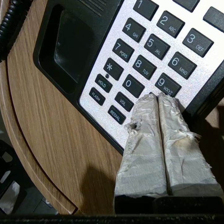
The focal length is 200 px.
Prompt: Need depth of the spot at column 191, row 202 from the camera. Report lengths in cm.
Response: 6.1 cm

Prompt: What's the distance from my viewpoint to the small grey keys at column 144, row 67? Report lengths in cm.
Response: 13.0 cm

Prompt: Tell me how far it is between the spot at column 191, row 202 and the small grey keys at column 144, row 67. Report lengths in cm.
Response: 9.0 cm

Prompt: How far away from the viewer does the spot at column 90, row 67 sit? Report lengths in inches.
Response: 6.4 in

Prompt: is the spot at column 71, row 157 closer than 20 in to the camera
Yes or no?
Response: yes

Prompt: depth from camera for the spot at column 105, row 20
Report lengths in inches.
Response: 5.7 in

